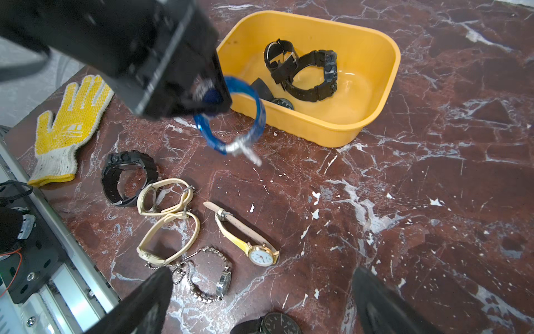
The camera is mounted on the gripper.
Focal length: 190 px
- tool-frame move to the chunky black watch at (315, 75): right 9.0cm; up 7.6cm; forward 29.2cm
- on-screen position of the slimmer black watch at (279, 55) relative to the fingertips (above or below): above
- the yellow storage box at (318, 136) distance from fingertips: 19.3cm
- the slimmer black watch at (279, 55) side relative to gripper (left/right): right
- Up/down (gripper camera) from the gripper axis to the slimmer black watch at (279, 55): up
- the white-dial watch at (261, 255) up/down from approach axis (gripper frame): down 9.4cm
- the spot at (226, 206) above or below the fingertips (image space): above
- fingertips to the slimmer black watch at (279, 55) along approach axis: 32.5cm
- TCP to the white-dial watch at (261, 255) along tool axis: 9.0cm
